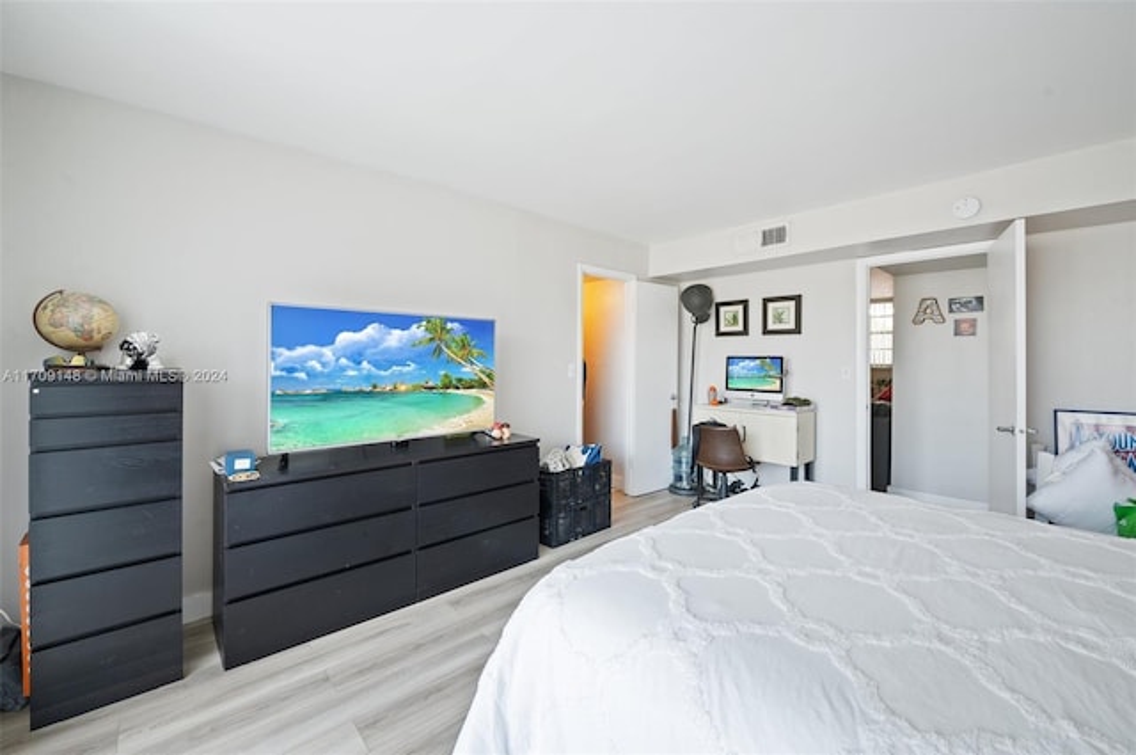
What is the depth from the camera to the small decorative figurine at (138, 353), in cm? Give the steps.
Edges: (118, 346), (159, 346)
True size across the line of sight ≈ 16.4 cm
Size in the image = 159 - 118 = 41 px
Focal length ≈ 470 px
Distance = focal length · true size / size in the image = 470 · 16.4 / 41 = 188.0 cm
